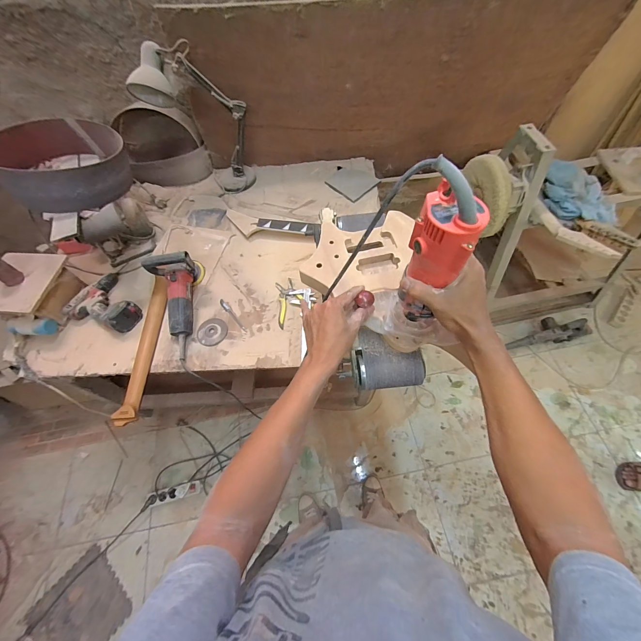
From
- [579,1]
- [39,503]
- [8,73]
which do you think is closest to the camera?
[579,1]

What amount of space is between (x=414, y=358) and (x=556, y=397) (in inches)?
50.67

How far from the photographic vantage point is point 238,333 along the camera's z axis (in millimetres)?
850

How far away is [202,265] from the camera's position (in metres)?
0.97

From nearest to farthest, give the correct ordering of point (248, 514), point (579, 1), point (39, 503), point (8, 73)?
point (248, 514), point (579, 1), point (8, 73), point (39, 503)

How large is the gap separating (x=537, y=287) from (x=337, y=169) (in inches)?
45.71

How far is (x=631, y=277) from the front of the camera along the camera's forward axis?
61.90 inches

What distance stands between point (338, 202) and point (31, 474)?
1.82m

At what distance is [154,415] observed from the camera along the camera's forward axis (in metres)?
1.44

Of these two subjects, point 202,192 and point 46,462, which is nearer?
point 202,192

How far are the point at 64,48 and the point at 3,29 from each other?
0.465 feet

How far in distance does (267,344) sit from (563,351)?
149.8cm

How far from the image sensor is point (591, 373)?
139.9cm

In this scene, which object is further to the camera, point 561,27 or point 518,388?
point 561,27

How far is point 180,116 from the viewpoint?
107.7 cm

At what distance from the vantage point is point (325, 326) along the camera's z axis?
0.45 metres

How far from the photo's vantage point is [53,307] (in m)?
0.85

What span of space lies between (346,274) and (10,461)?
1853 millimetres

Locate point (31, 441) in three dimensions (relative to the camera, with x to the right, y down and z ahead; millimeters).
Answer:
(-1388, 581, 1408)

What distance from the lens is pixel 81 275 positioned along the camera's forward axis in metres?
0.93

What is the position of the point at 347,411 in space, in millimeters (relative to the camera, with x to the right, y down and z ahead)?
(130, 435, 1396)

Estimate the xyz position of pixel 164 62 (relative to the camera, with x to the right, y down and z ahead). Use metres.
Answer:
(-0.438, -0.726, 0.825)
